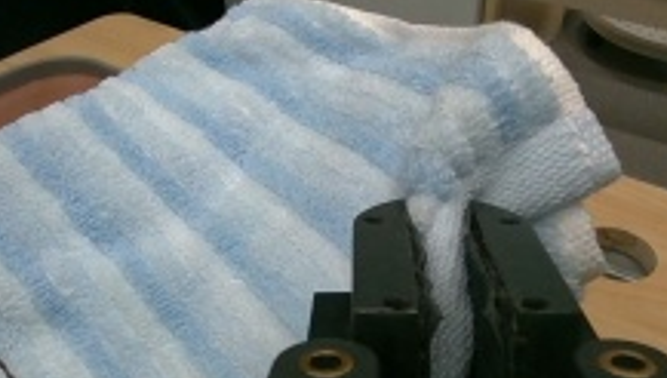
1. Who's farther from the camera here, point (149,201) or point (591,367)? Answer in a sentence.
Comparing point (591,367) and point (149,201), the more distant object is point (149,201).
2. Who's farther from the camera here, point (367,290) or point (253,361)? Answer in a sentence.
Comparing point (253,361) and point (367,290), the more distant object is point (253,361).
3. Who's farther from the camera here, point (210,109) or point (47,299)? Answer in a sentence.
Comparing point (47,299) and point (210,109), the more distant object is point (210,109).
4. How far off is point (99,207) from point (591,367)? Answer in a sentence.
Point (591,367) and point (99,207) are 5.1 inches apart.
